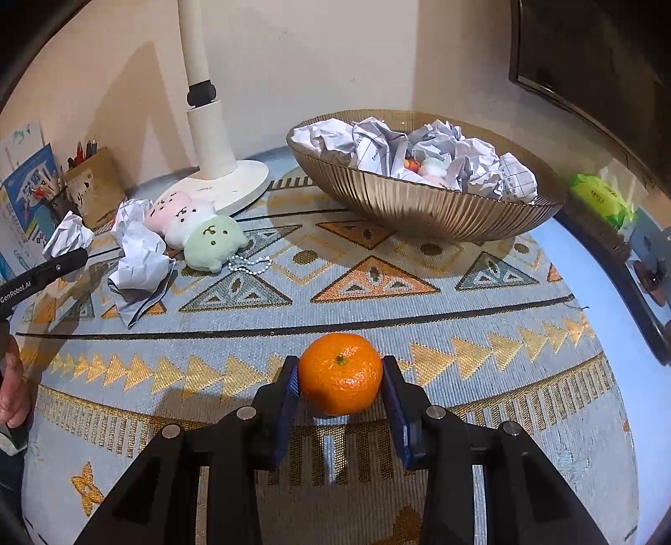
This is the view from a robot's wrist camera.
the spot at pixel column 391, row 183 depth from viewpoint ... 12.9 cm
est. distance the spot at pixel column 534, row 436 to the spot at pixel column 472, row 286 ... 11.3 cm
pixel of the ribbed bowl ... column 419, row 209
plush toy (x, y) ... column 196, row 231
